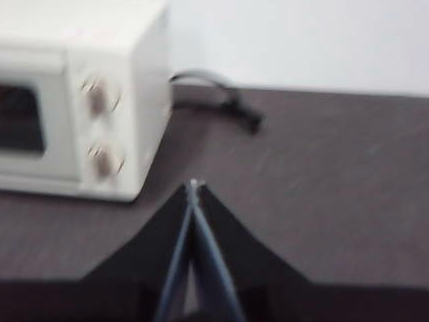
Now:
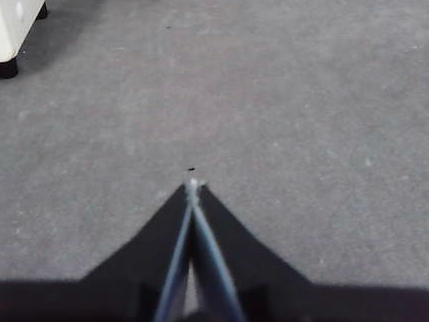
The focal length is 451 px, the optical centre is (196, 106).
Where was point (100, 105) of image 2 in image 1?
hidden
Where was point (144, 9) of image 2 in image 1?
[242, 146]
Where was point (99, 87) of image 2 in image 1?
hidden
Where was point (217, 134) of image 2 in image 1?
hidden
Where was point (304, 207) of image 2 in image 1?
out of view
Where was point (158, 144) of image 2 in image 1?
hidden
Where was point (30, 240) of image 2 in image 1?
out of view
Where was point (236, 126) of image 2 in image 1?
hidden
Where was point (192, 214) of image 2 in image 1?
on the gripper
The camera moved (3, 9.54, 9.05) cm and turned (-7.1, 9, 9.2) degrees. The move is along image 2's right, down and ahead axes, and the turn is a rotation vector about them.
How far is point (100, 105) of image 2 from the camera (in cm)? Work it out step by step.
Same point in image 1: hidden, so can't triangulate
Depth by eye ≈ 38.3 cm
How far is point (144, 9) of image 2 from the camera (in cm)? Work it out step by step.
Same point in image 1: (242, 146)
Lens distortion: small
With the camera's turn undone = (242, 146) rotated by (7.1, -9, -9.2) degrees = (172, 88)
Shift in y = 88 − 9 = 79 px
Pixels from centre = 88 − 106 = -18 px
Depth = (focal length × move down − pixels from centre × move ahead) ÷ shift = (451 × 9.54 − (-18) × 9.05) ÷ 79 = (4302.54 − (-162.9)) ÷ 79 = 4465.44 ÷ 79 = 56.5 cm
